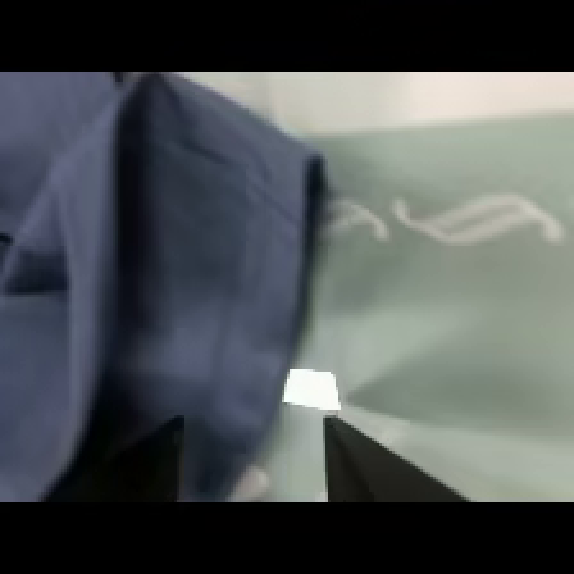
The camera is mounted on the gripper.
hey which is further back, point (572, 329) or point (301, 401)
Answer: point (301, 401)
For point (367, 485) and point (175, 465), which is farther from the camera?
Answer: point (175, 465)
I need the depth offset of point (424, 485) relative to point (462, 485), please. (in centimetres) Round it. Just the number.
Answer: -4
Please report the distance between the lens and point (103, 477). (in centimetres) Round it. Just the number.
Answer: 14
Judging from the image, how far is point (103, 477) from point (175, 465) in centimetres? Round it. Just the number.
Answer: 4
